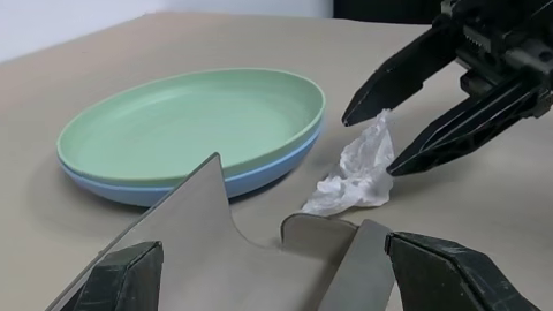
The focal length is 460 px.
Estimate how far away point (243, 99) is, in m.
0.383
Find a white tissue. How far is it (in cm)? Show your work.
Position in the image: (361, 182)
Edge pixels: (340, 157), (388, 193)
Size in the image = √((388 − 340)² + (193 − 157)²) = 60 px
True size ≈ 3.3 cm
Distance from the camera = focal length × true size ÷ size in the image = 460 × 3.3 ÷ 60 = 25.3 cm
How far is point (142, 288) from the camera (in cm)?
8.4
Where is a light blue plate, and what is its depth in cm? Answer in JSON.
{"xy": [241, 183], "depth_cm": 25.5}
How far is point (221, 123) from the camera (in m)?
0.353
